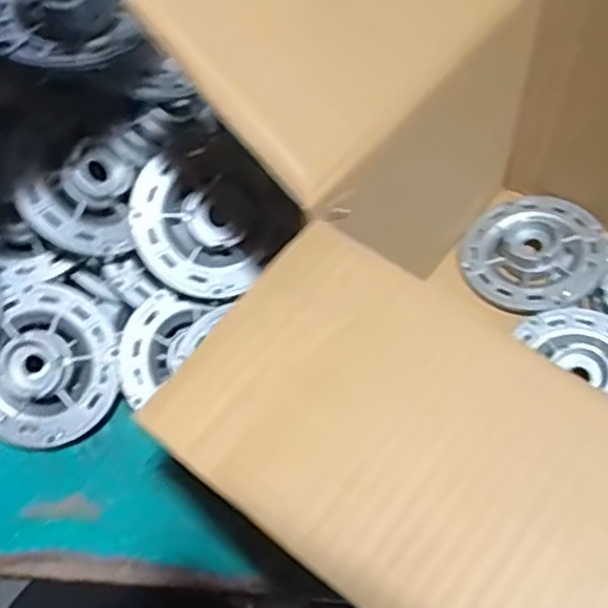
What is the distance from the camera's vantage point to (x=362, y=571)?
0.830 feet

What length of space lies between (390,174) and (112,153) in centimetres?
19.2

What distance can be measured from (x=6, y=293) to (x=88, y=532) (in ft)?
0.569

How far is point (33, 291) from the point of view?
1.608 ft

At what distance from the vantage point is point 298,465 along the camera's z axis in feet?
0.913

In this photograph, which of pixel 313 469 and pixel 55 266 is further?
pixel 55 266

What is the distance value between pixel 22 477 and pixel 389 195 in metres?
0.329

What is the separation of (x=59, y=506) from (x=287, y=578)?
399 millimetres

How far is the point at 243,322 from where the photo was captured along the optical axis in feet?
1.029

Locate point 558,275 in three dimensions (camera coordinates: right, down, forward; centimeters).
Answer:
(19.7, -2.2, 53.4)

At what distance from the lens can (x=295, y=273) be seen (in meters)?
0.322

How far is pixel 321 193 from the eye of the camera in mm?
346

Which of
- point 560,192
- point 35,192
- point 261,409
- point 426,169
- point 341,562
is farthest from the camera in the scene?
point 560,192

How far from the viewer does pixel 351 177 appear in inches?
14.17

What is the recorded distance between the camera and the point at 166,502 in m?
0.487

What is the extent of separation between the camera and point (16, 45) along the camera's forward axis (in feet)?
1.457

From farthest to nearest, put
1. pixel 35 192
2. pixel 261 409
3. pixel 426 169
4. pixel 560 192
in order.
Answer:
1. pixel 560 192
2. pixel 426 169
3. pixel 35 192
4. pixel 261 409

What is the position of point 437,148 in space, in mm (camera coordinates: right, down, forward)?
(98, -115, 511)

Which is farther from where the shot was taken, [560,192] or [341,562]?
[560,192]

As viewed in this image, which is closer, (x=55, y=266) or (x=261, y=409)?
(x=261, y=409)

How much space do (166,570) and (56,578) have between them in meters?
0.075

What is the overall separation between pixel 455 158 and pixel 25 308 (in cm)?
32.9

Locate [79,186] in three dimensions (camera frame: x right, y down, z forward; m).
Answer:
(-0.149, -0.078, 0.470)
